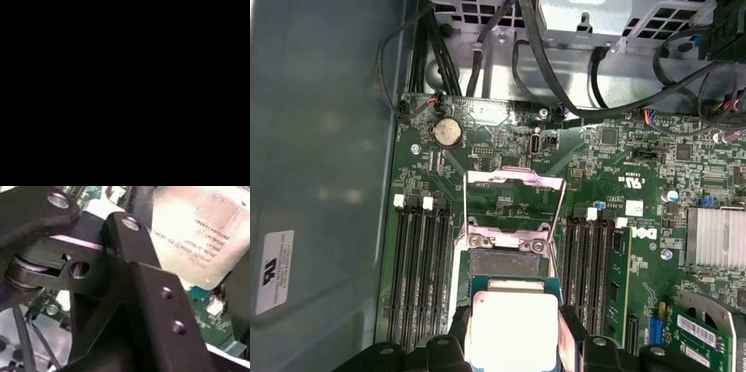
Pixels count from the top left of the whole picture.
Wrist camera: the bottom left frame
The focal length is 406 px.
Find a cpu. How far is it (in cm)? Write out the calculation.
Pixel: (213, 217)
Opposite edges: (153, 191), (246, 251)
Span in the image = √((246 − 153)² + (251 − 191)²) = 111 px
True span ≈ 4.3 cm
Distance = focal length × true span ÷ span in the image = 406 × 4.3 ÷ 111 = 15.7 cm
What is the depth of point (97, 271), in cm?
11.0
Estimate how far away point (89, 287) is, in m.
0.11
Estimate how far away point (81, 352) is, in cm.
10.1
